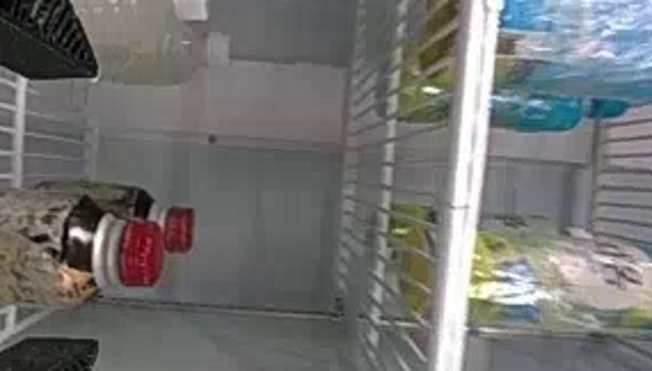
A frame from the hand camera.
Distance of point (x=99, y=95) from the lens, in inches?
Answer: Estimated at 20.6in.
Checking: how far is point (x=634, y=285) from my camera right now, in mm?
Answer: Approximately 290mm.
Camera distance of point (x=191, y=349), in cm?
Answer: Its depth is about 40.5cm.
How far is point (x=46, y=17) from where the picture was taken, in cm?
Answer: Point (x=46, y=17) sits about 15.5cm away.
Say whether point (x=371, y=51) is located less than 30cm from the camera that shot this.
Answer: No
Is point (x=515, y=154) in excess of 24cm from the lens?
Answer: Yes
